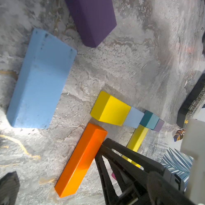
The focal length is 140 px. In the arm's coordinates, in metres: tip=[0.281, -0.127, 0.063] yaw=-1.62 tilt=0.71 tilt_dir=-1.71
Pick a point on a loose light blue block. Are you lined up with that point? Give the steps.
Loose light blue block: pixel (40, 80)
Going straight down, the gripper lands at: (46, 137)
Error right in the image ≈ -0.002 m
Error up in the image ≈ 0.058 m
Image right, in the arm's axes = (cos(yaw), sin(yaw)) = (cos(-1.62), sin(-1.62)) = (-0.049, -0.999)
Image up, in the arm's axes = (-sin(yaw), cos(yaw)) = (0.999, -0.049)
Move = error right × image right + error up × image up = -0.002 × (-0.049, -0.999) + 0.058 × (0.999, -0.049) = (0.058, -0.001) m
Target = tip + move = (0.281, -0.127) + (0.058, -0.001) = (0.339, -0.128) m
Length of the move = √(0.058² + (-0.001)²) = 0.058 m
Lined up (within 0.02 m)? 0.058 ≥ 0.02, so no
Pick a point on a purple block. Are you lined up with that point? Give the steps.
Purple block: pixel (89, 14)
Going straight down, the gripper lands at: (46, 137)
Error right in the image ≈ 0.038 m
Error up in the image ≈ 0.093 m
Image right, in the arm's axes = (cos(yaw), sin(yaw)) = (cos(-1.62), sin(-1.62)) = (-0.049, -0.999)
Image up, in the arm's axes = (-sin(yaw), cos(yaw)) = (0.999, -0.049)
Move = error right × image right + error up × image up = 0.038 × (-0.049, -0.999) + 0.093 × (0.999, -0.049) = (0.091, -0.043) m
Target = tip + move = (0.281, -0.127) + (0.091, -0.043) = (0.372, -0.170) m
Length of the move = √(0.091² + (-0.043)²) = 0.101 m
Lined up (within 0.02 m)? 0.101 ≥ 0.02, so no
